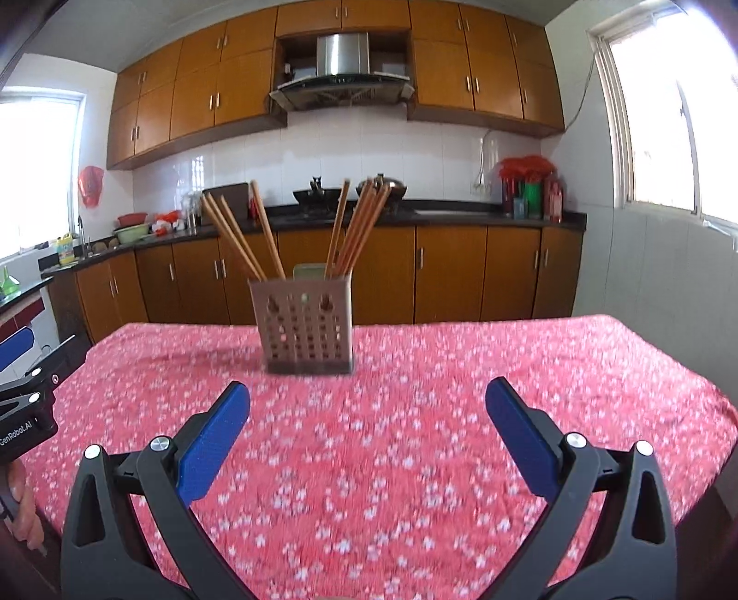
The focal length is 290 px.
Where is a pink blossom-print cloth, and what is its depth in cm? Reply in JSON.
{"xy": [377, 482], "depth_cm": 21.9}
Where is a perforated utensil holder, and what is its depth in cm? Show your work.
Position in the image: (303, 317)
Endpoints: (258, 328), (352, 325)
Size in pixels = sqrt((352 - 258)**2 + (328 - 325)**2) = 94 px
Physical size ~ 12.7 cm
Distance from the camera = focal length * physical size / size in pixels = 290 * 12.7 / 94 = 39.2 cm
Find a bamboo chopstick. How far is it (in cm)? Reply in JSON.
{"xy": [208, 203], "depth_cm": 26.7}
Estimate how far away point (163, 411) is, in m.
0.281
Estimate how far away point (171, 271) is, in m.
1.528
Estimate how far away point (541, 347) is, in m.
0.432
